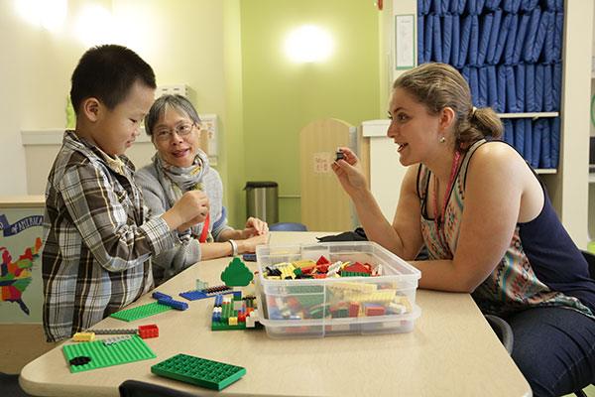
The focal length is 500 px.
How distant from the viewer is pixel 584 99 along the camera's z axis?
360 centimetres

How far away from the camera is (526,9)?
143 inches

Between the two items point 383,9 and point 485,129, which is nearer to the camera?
point 485,129

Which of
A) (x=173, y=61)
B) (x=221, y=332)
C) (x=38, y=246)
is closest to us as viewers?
(x=221, y=332)

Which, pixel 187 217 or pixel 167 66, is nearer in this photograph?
pixel 187 217

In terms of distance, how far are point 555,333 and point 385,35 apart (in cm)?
361

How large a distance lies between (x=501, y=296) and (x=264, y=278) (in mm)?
773

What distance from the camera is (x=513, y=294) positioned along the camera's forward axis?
4.76 feet

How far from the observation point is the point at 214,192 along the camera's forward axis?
2.20 metres

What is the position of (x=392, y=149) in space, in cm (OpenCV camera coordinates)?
(63, -33, 332)

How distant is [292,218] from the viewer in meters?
5.79

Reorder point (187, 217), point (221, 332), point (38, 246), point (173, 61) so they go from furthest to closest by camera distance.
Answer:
point (173, 61) → point (38, 246) → point (187, 217) → point (221, 332)

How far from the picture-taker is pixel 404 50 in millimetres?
3635

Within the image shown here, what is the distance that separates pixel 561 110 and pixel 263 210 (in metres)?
2.91

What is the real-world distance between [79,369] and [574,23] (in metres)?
3.91

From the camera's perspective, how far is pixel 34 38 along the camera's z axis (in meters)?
3.66

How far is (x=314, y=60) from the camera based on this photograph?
5516 mm

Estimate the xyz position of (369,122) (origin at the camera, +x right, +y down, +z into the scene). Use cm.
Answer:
(48, -50, 331)

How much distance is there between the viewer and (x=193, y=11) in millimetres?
4320

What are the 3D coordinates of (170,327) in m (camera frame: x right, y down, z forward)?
(-0.28, 0.28, 1.10)

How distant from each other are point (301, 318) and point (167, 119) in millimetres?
1154

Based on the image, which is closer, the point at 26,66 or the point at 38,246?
the point at 38,246

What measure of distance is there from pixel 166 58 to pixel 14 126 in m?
1.41
